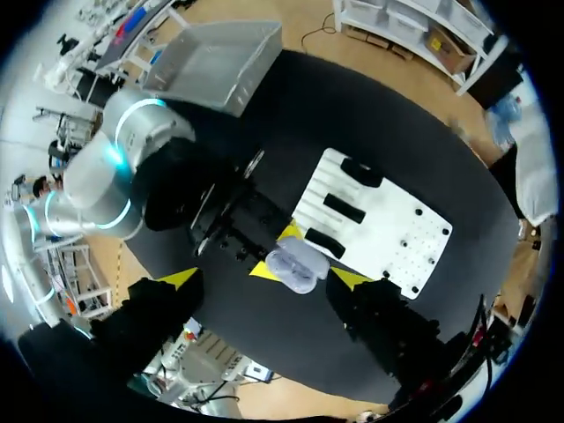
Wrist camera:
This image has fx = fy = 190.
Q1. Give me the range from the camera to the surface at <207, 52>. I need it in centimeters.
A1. In camera coordinates, the surface at <207, 52> has a depth of 37.6 centimetres.

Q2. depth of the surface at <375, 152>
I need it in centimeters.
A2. The z-distance from the camera to the surface at <375, 152> is 27.6 centimetres.

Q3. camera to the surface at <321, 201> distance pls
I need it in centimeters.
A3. The surface at <321, 201> is at a depth of 29.7 centimetres.

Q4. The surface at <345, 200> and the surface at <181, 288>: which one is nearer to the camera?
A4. In the depth comparison of the surface at <345, 200> and the surface at <181, 288>, the closer one is the surface at <181, 288>.

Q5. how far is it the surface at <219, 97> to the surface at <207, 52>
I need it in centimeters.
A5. The 3D distance between the surface at <219, 97> and the surface at <207, 52> comes to 20.5 centimetres.

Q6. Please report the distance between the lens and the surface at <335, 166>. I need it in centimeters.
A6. The surface at <335, 166> sits 29.0 centimetres from the camera.

